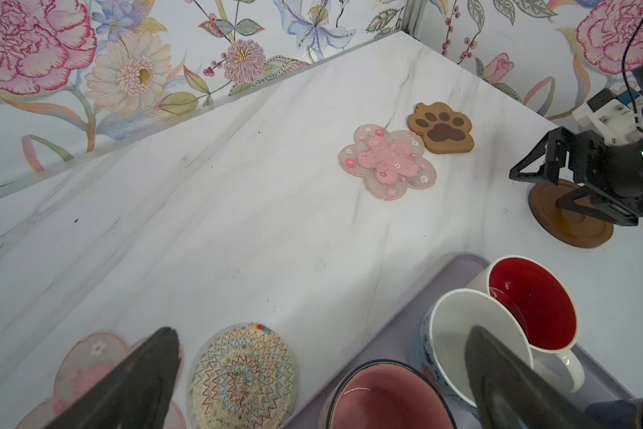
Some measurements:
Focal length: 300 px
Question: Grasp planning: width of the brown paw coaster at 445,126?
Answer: About 11.6 centimeters

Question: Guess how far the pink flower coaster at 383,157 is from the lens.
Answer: About 49.1 centimeters

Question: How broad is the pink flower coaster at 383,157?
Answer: About 14.7 centimeters

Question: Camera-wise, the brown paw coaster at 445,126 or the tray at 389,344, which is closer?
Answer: The tray

